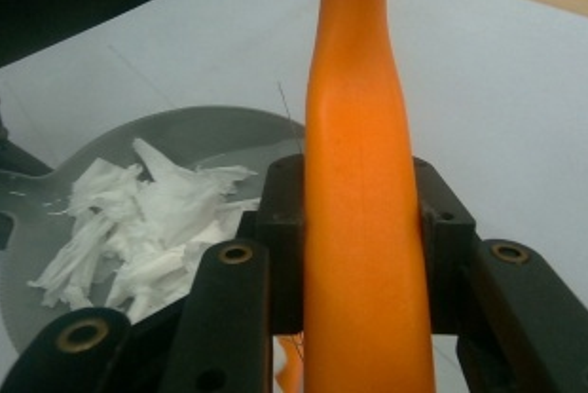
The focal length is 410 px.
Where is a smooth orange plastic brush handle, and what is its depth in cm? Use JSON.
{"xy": [368, 331], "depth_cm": 7.2}
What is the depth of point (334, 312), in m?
0.074
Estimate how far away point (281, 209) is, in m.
0.082
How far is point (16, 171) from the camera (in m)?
0.227
